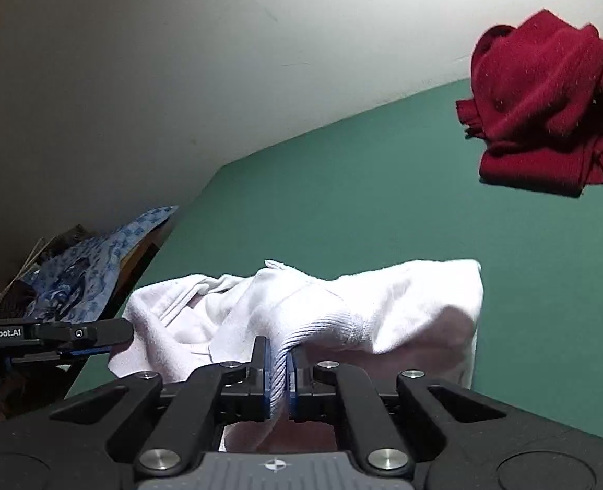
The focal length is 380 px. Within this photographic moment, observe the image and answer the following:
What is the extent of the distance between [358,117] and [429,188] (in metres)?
0.31

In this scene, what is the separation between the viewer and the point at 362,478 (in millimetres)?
52

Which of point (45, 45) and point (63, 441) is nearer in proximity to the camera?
point (63, 441)

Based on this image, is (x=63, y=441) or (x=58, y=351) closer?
(x=63, y=441)

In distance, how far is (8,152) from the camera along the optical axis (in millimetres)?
975

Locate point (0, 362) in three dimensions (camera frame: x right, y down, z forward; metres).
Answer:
(-0.192, 0.076, 0.185)

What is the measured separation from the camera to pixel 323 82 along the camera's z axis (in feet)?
2.18

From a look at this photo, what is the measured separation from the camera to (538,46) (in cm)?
33.3

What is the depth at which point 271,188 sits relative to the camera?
609 mm

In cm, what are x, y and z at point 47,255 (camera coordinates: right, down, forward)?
(-86.7, 3.6, 112.4)

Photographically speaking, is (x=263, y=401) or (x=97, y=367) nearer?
(x=263, y=401)

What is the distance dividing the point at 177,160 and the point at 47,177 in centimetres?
51.6

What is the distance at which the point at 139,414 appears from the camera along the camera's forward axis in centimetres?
7.1

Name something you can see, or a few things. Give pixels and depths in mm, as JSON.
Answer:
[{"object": "table", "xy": [377, 204], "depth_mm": 434}]

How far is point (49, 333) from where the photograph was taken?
0.20m

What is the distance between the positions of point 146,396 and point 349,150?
541 mm

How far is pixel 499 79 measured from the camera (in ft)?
1.24

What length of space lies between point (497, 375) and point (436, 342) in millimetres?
108
